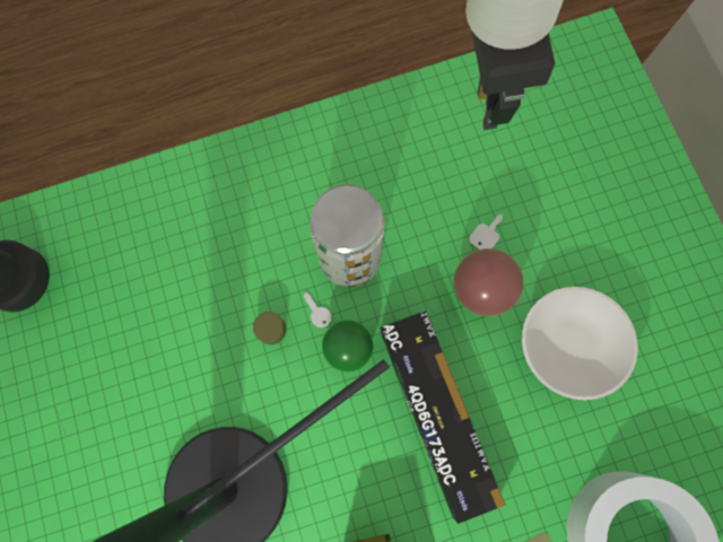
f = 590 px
Compute the depth of the cylinder @ column 269, row 328 in camera coordinates. Tell me briefly.
It's roughly 23 inches from the lens.
point column 610, row 86 vs the ball @ column 488, row 281, which is further away
Tell me briefly.
I think point column 610, row 86.
What is the true 3D distance from the bowl @ column 580, row 343 to the cylinder @ column 269, row 328? Tell me briefly.
Around 12 inches, point to point.
Depth to the bowl @ column 580, row 343, please. Tell me briefly.
Its depth is about 24 inches.
